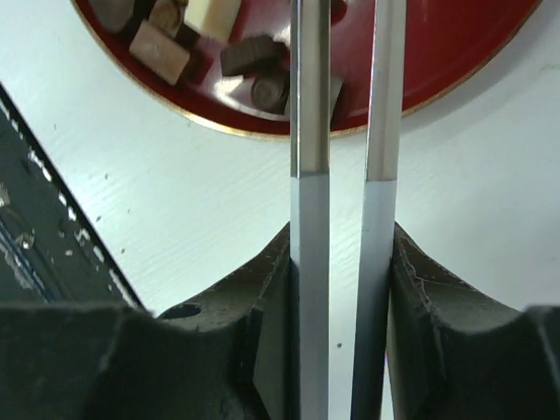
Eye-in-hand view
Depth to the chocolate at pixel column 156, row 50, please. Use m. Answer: 0.256
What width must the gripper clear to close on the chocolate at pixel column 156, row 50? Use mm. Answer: 22
